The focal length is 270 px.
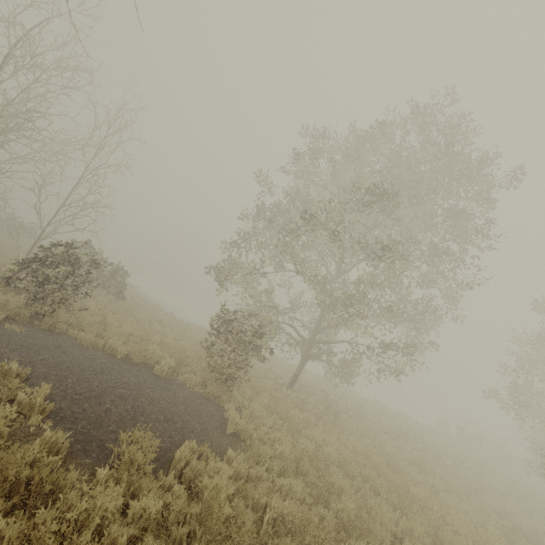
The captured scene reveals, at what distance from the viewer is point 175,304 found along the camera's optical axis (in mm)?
34844

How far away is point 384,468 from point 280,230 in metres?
10.6

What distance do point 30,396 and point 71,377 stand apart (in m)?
1.93

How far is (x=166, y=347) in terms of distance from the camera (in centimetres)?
1124

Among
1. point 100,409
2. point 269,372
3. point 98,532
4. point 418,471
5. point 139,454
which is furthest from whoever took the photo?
point 269,372

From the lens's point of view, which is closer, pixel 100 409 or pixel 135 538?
pixel 135 538

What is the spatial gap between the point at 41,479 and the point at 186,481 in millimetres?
2239

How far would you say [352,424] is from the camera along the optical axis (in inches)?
495

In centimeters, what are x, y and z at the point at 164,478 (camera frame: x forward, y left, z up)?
(456, 180, -344)

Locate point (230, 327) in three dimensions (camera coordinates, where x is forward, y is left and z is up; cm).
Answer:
(999, 155, -201)

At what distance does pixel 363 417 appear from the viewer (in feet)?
46.4

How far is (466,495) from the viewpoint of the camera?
1038cm

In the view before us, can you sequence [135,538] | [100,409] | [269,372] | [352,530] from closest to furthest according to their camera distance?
[135,538]
[352,530]
[100,409]
[269,372]

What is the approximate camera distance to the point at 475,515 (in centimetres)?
841

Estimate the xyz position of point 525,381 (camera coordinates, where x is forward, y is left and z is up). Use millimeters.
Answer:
(15688, -14584, -6300)

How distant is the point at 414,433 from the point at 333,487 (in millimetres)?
12145

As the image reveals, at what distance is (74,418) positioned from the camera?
534 centimetres

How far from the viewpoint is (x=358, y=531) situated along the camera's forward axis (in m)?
5.25

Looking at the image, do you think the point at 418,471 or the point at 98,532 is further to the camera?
the point at 418,471

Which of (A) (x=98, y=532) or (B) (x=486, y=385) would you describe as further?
(B) (x=486, y=385)

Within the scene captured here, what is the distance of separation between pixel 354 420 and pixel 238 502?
953cm

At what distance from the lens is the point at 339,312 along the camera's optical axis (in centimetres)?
1088

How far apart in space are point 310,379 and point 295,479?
13518mm
